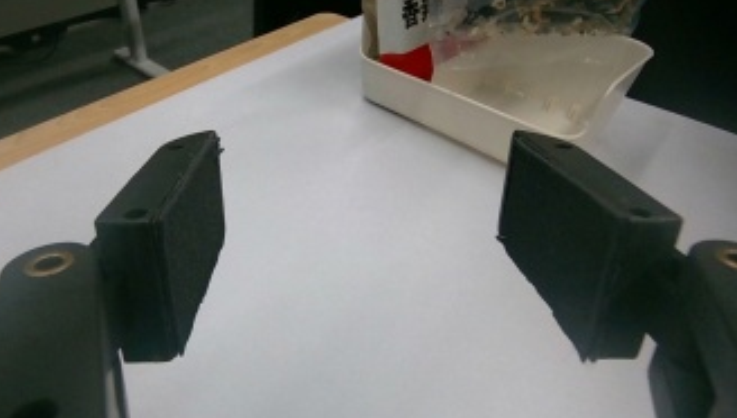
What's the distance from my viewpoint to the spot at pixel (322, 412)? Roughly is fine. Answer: 0.26 meters
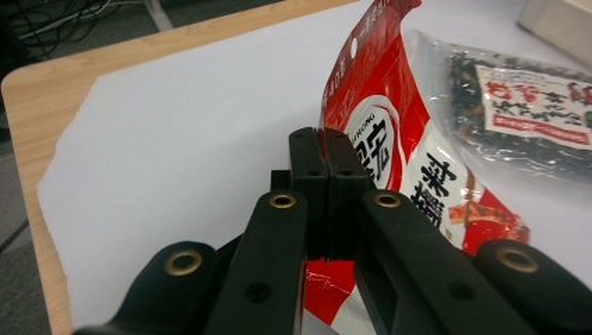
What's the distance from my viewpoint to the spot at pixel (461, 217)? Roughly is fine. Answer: 0.19 meters
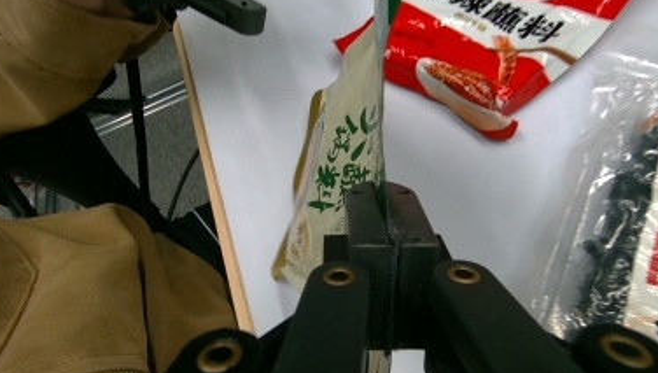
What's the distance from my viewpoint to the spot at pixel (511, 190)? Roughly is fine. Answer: 0.22 meters
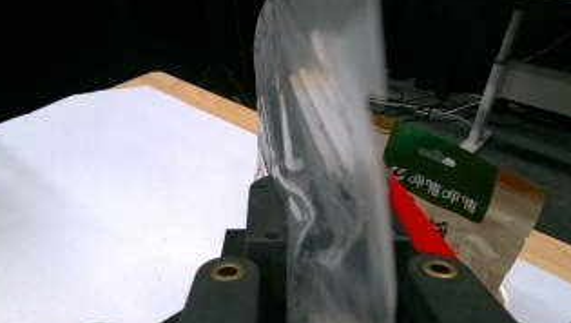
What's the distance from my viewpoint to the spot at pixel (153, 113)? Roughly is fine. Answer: 0.63 meters
